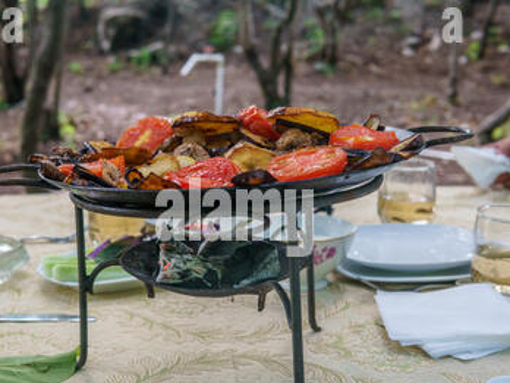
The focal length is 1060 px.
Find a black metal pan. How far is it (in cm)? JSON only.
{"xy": [153, 192], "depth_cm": 87.5}
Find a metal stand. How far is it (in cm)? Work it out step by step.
Location: (285, 300)
Opposite edges: (76, 253), (314, 297)
Span in the image = sqrt((314 - 76)**2 + (297 - 253)**2) = 242 px
Real span ~ 21.0 cm
Distance = focal length * real span / span in the image = 1060 * 21.0 / 242 = 92.0 cm
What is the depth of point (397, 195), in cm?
139.4
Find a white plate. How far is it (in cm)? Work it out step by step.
Location: (400, 276)
Opposite edges: (337, 270), (469, 276)
Span in the image = sqrt((469 - 337)**2 + (276 - 270)**2) = 132 px
Real span ~ 15.2 cm
Distance = focal length * real span / span in the image = 1060 * 15.2 / 132 = 122.1 cm
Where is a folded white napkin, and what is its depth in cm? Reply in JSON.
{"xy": [460, 320], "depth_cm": 105.9}
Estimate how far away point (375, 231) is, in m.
1.307
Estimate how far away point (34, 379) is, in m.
1.007
